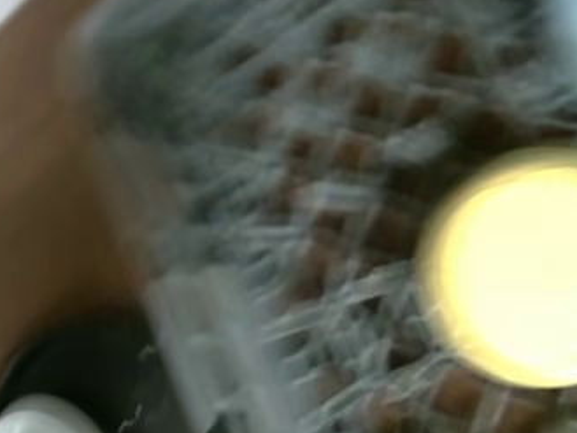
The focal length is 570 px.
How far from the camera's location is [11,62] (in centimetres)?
54.1

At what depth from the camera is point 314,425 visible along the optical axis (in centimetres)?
37.2

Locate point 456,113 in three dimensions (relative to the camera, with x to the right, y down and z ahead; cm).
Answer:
(10.1, -6.1, 33.7)

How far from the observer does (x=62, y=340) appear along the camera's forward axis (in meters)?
0.486

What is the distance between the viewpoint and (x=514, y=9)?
12.61 inches

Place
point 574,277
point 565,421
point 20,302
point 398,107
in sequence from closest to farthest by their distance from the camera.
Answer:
point 574,277
point 565,421
point 398,107
point 20,302

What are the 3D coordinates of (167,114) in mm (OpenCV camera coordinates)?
(-86, -73, 414)

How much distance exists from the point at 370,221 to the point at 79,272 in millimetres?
276

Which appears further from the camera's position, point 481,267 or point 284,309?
point 284,309

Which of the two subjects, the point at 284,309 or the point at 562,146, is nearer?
the point at 562,146

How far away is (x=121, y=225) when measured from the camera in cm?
47.8

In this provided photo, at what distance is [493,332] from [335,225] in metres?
0.145

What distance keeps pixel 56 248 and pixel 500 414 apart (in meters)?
0.389

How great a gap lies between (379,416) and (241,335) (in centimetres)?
10.2

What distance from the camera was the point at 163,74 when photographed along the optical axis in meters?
0.412

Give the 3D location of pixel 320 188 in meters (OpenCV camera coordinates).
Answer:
(0.021, -0.018, 0.375)

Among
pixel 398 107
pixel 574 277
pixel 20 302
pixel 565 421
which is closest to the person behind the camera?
pixel 574 277

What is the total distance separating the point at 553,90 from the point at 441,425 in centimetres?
20.7

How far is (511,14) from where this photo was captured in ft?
1.053

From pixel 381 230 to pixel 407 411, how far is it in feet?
0.373

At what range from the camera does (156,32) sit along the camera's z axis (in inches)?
14.97

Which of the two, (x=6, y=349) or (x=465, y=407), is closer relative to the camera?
(x=465, y=407)

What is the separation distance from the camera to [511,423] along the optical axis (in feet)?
1.054
